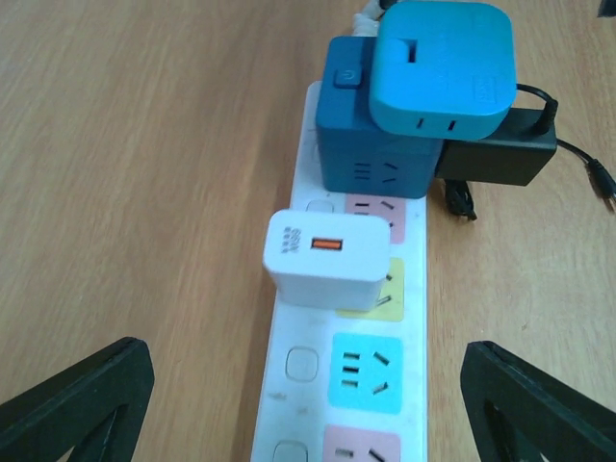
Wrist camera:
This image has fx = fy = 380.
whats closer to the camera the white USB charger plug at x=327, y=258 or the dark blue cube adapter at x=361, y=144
The white USB charger plug.
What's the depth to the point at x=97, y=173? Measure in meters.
0.287 meters.
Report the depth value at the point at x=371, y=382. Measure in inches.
7.0 inches.
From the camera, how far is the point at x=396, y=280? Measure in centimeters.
19.6 centimeters.
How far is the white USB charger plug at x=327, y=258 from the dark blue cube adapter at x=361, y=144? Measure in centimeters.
5.9 centimeters.
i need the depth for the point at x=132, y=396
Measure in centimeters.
8.5 centimeters.
